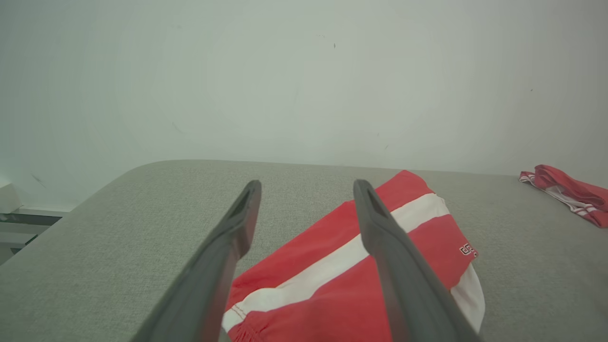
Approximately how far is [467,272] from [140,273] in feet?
1.08

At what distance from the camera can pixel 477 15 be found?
0.53m

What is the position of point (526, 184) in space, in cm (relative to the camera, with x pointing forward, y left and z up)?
(49.0, -49.6, -1.1)

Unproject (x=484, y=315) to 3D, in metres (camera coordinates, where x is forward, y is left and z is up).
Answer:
(0.208, -0.172, -0.130)

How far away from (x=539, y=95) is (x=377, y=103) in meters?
0.47

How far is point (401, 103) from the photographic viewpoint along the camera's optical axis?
0.61m

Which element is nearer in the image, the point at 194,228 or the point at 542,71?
the point at 194,228

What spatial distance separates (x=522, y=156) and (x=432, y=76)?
1.366ft

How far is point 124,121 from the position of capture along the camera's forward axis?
1.939 feet

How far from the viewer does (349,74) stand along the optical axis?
571 millimetres

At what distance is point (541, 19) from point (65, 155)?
4.356 ft

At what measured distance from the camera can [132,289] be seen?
0.684ft

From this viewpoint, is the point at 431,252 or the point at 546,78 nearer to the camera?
the point at 431,252

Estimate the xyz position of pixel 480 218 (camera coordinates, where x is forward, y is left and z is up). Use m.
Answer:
(0.339, -0.268, -0.059)

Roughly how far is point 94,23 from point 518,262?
90.8cm

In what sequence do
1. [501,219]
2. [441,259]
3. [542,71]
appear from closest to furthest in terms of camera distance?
[441,259]
[501,219]
[542,71]

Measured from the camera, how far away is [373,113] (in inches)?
24.18

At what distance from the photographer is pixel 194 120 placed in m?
0.60

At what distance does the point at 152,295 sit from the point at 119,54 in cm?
60.0

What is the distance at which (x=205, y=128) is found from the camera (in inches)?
24.03

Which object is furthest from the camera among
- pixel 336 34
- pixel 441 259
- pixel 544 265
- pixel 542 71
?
pixel 542 71

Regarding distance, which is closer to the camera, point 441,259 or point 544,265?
point 441,259

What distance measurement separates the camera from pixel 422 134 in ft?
2.12
